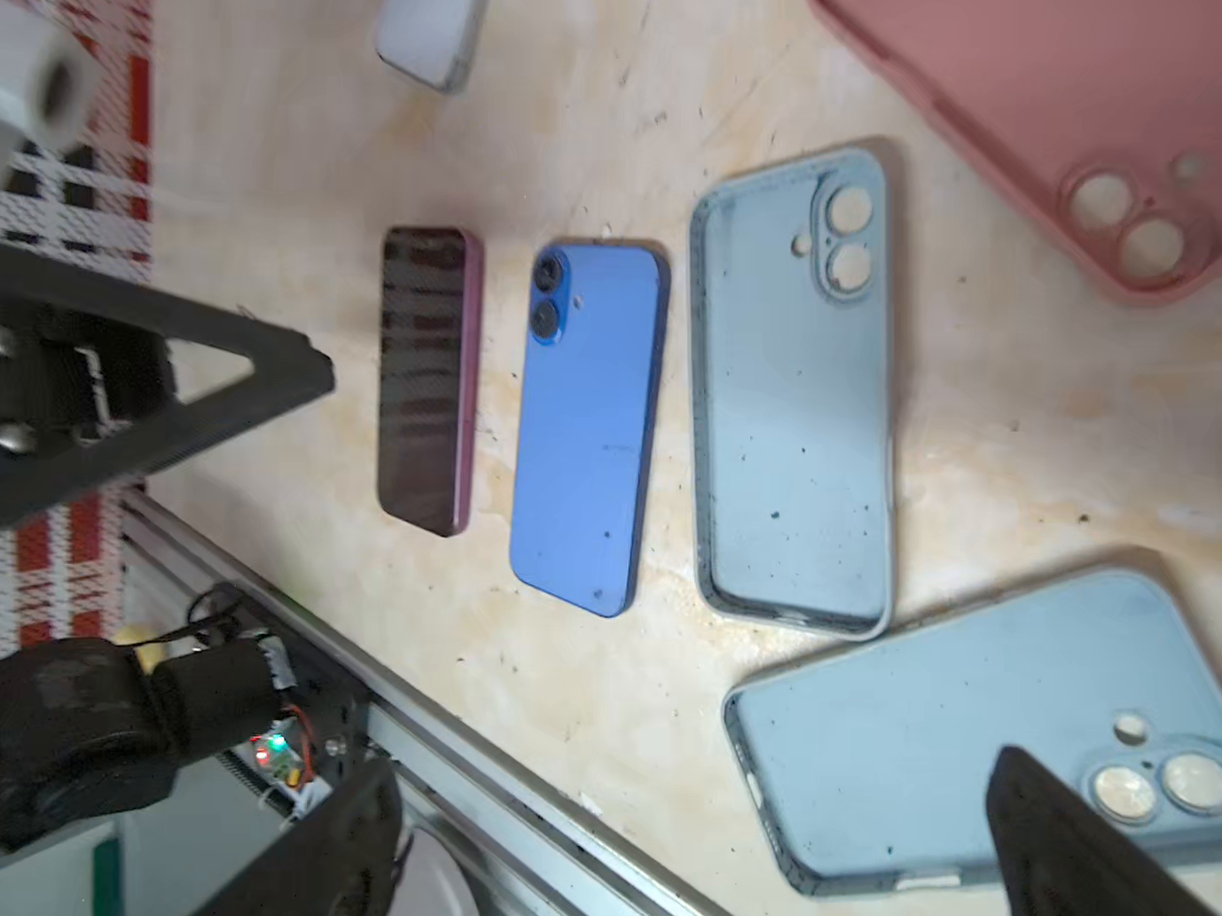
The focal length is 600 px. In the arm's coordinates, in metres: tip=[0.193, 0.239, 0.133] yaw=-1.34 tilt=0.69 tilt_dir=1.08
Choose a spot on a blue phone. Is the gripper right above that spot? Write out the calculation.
Blue phone: at (601, 286)
Where the gripper would land: (875, 601)
Error right in the image ≈ -0.111 m
Error up in the image ≈ 0.109 m
Image right, in the arm's axes = (cos(yaw), sin(yaw)) = (cos(-1.34), sin(-1.34)) = (0.229, -0.973)
Image up, in the arm's axes = (-sin(yaw), cos(yaw)) = (0.973, 0.229)
Move = error right × image right + error up × image up = -0.111 × (0.229, -0.973) + 0.109 × (0.973, 0.229) = (0.081, 0.133) m
Target = tip + move = (0.193, 0.239) + (0.081, 0.133) = (0.274, 0.372) m
Distance to move = √(0.081² + 0.133²) = 0.156 m
Lined up (within 0.02 m)? 0.156 ≥ 0.02, so no
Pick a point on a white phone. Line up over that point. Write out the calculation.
White phone: at (430, 6)
Where the gripper would land: (875, 601)
Error right in the image ≈ -0.214 m
Error up in the image ≈ 0.249 m
Image right, in the arm's axes = (cos(yaw), sin(yaw)) = (cos(-1.34), sin(-1.34)) = (0.229, -0.973)
Image up, in the arm's axes = (-sin(yaw), cos(yaw)) = (0.973, 0.229)
Move = error right × image right + error up × image up = -0.214 × (0.229, -0.973) + 0.249 × (0.973, 0.229) = (0.193, 0.265) m
Target = tip + move = (0.193, 0.239) + (0.193, 0.265) = (0.386, 0.504) m
Distance to move = √(0.193² + 0.265²) = 0.328 m
Lined up already (within 0.02 m)? 0.328 ≥ 0.02, so no
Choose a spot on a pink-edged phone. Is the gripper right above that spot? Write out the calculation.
Pink-edged phone: at (430, 257)
Where the gripper would land: (875, 601)
Error right in the image ≈ -0.217 m
Error up in the image ≈ 0.135 m
Image right, in the arm's axes = (cos(yaw), sin(yaw)) = (cos(-1.34), sin(-1.34)) = (0.229, -0.973)
Image up, in the arm's axes = (-sin(yaw), cos(yaw)) = (0.973, 0.229)
Move = error right × image right + error up × image up = -0.217 × (0.229, -0.973) + 0.135 × (0.973, 0.229) = (0.082, 0.242) m
Target = tip + move = (0.193, 0.239) + (0.082, 0.242) = (0.275, 0.481) m
Distance to move = √(0.082² + 0.242²) = 0.256 m
Lined up (within 0.02 m)? 0.256 ≥ 0.02, so no
